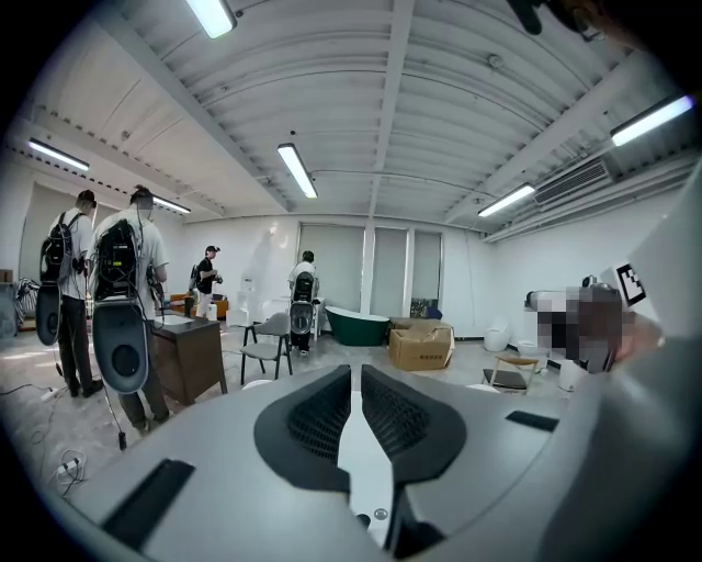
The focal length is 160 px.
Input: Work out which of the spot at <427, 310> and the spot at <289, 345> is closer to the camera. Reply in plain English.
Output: The spot at <289, 345>, by the look of it.
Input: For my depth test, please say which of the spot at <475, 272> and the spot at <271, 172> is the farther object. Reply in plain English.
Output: It's the spot at <475, 272>.
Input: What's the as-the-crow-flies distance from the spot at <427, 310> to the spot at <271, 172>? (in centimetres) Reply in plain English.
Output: It's about 401 cm.
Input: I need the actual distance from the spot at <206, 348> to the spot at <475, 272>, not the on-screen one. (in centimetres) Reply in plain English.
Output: I'd say 489 cm.
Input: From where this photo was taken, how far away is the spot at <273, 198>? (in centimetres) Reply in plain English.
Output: Roughly 277 cm.
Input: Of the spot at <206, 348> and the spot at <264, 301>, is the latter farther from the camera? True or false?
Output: true
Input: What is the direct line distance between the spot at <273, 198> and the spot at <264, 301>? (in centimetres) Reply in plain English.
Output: 226 cm
